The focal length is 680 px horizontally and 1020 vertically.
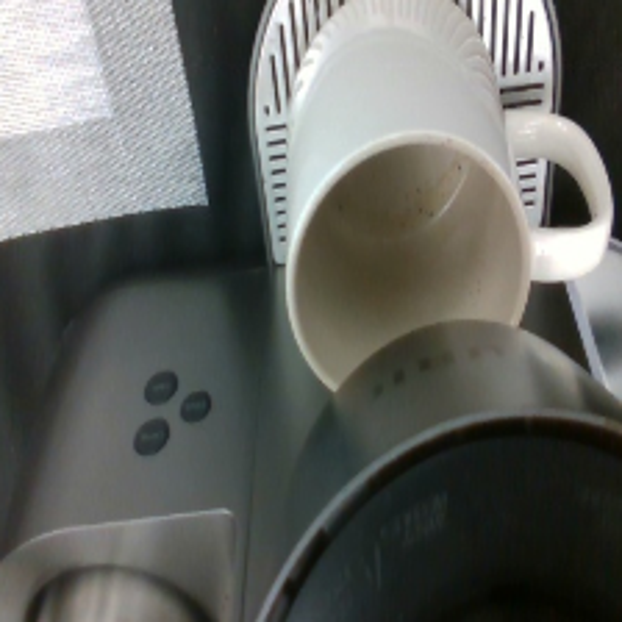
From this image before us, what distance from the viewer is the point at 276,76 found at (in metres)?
0.325

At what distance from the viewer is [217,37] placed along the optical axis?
34.2 centimetres

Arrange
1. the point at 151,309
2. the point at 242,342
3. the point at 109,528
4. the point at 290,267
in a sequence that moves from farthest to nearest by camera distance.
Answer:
the point at 151,309
the point at 242,342
the point at 109,528
the point at 290,267

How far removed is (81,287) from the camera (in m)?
0.408

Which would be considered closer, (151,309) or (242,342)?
(242,342)

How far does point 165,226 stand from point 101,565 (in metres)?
0.136

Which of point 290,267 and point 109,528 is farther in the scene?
point 109,528

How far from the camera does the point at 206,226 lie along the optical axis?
0.387 m

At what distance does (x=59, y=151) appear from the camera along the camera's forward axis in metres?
0.372

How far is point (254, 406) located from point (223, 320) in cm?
5.0

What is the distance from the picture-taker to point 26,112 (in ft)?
1.191

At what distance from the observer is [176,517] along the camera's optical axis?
0.291 metres

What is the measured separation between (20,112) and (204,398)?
0.479ft

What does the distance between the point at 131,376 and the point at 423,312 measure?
0.146 m

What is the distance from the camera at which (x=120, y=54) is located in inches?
13.70

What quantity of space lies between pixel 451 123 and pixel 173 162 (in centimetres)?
18.0

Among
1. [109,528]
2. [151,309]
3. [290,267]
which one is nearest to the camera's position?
[290,267]

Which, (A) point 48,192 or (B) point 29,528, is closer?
(B) point 29,528

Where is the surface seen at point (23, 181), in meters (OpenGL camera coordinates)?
(-0.164, 0.048, -0.381)

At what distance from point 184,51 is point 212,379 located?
4.38 inches

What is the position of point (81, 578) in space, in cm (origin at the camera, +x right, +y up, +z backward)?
(-10.6, -7.9, -30.6)

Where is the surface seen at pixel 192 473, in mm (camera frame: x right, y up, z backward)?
(-57, -48, -302)

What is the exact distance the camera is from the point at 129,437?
1.044 ft
